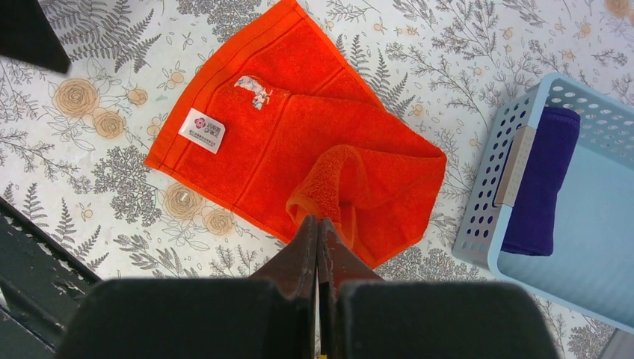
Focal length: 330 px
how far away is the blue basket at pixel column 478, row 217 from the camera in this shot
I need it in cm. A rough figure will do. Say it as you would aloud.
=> thirty-four centimetres
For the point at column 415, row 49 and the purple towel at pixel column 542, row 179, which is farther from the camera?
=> the point at column 415, row 49
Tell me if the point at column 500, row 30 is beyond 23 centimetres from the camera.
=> yes
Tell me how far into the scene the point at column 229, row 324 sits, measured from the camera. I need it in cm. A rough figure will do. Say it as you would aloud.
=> three centimetres
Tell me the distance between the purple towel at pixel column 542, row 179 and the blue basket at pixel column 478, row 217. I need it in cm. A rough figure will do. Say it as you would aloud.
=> seven centimetres
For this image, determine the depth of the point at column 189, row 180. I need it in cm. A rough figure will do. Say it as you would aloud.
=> thirty-three centimetres
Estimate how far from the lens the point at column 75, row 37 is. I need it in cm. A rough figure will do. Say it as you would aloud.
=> thirty-three centimetres
